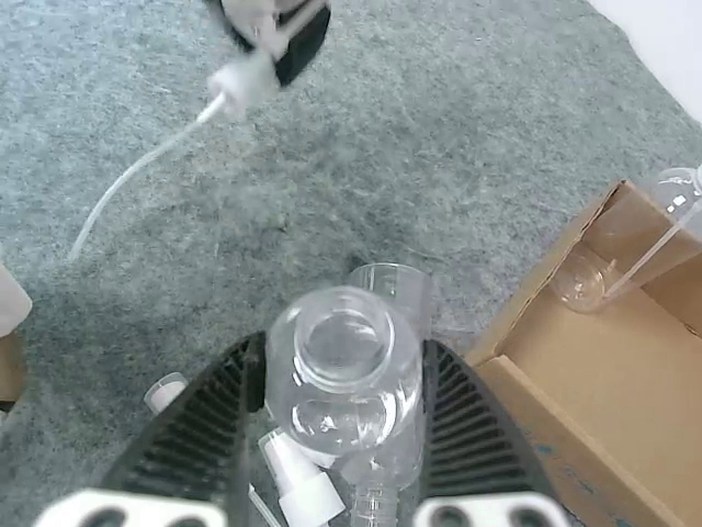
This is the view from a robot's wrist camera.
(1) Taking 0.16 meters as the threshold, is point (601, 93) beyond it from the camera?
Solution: Yes.
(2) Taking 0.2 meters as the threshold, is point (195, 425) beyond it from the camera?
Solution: No.
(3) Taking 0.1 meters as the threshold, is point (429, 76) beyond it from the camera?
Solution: Yes.
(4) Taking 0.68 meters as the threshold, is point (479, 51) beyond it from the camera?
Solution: No.
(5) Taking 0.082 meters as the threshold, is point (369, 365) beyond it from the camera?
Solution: Yes.
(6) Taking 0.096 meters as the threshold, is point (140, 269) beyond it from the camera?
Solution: Yes.
